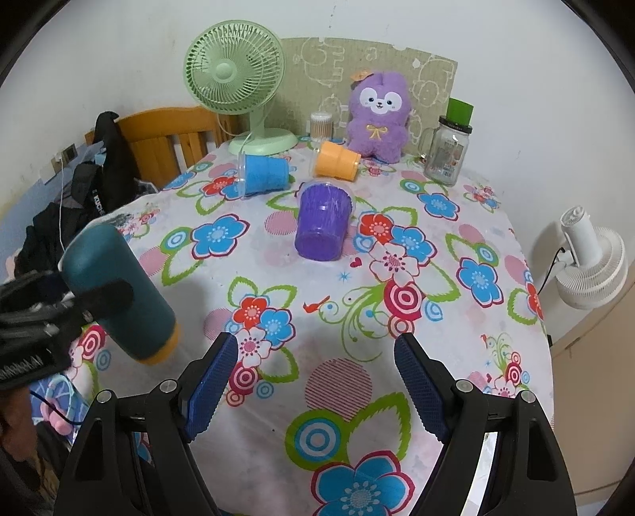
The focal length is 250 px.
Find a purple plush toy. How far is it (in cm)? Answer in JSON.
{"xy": [380, 101], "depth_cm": 41.4}
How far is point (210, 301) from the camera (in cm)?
25.2
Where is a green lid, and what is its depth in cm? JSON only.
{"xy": [459, 112], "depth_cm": 32.9}
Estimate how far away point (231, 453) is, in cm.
15.4
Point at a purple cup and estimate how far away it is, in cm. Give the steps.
Pixel: (327, 205)
Opposite edges: (298, 218), (348, 222)
Size in pixels = sqrt((348 - 298)**2 + (222 - 218)**2) = 50 px
Physical size ~ 5.9 cm
Distance = focal length * physical size / size in pixels = 250 * 5.9 / 50 = 29.5 cm
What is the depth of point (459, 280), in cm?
27.9
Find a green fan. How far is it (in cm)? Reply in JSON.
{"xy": [217, 77], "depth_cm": 32.4}
